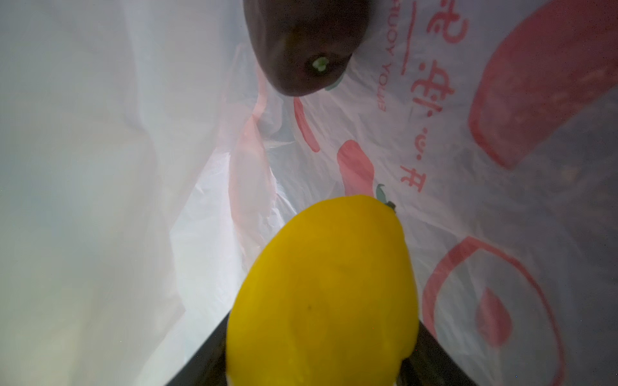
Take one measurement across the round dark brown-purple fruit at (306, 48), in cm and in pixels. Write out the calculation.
Real size ~ 4.5 cm
Endpoints: (253, 48), (357, 48)
Size in the image = 357 - 253 = 104 px
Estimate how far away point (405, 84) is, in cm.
9.1
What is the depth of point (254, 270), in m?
0.069
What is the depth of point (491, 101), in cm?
7.1
